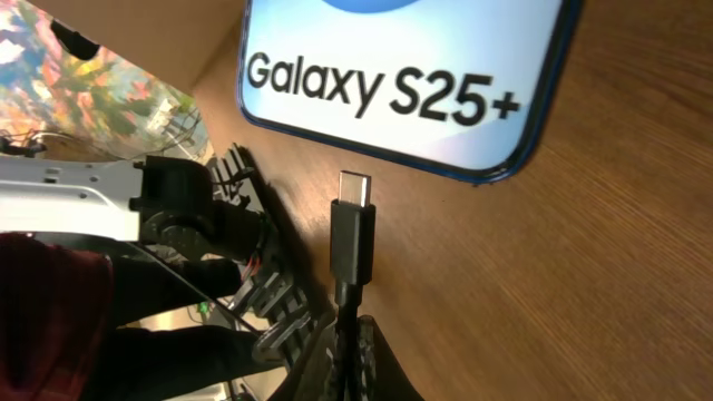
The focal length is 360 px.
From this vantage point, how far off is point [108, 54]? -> approx. 2215 millimeters
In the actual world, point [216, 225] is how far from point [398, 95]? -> approx. 350 millimeters
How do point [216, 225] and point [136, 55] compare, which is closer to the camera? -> point [216, 225]
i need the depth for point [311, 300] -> approx. 380 millimeters
